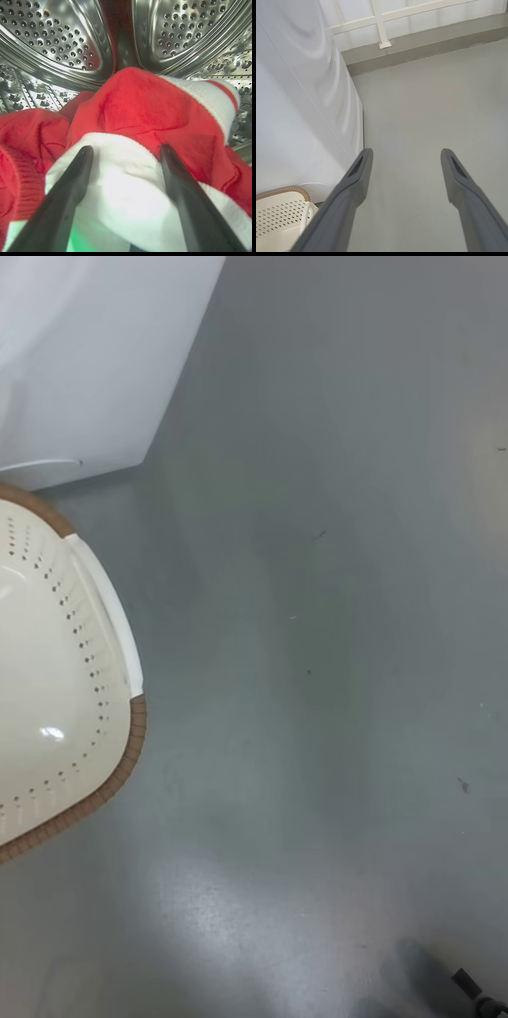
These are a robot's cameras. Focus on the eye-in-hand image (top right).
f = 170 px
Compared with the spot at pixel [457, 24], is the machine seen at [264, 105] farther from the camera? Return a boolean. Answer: false
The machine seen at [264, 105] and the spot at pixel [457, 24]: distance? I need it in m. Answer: around 1.189m
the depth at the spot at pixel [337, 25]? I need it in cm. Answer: around 102.1cm
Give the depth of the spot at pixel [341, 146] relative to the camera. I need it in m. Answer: around 0.407m
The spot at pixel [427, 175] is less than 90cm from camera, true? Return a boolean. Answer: true
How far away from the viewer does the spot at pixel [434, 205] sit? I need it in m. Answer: around 0.401m
